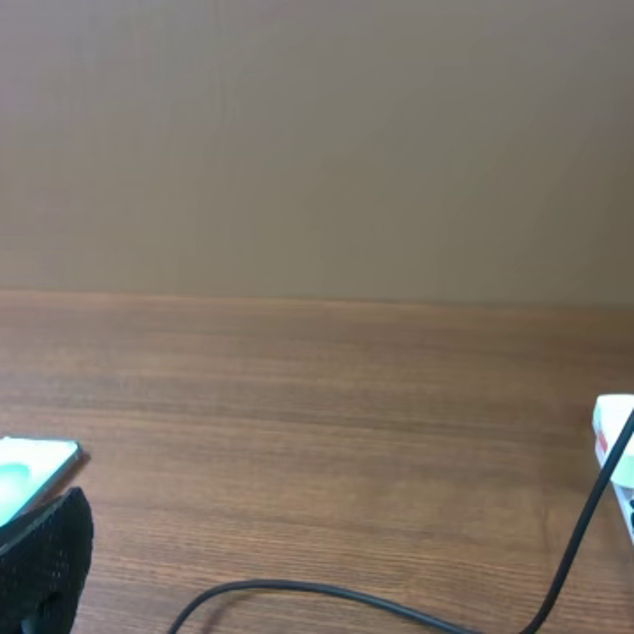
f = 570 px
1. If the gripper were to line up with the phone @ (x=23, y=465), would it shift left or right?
Left, that's it.
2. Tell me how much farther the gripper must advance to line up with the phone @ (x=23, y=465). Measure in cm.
About 23.7 cm, forward only.
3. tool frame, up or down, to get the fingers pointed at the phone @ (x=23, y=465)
Move down.
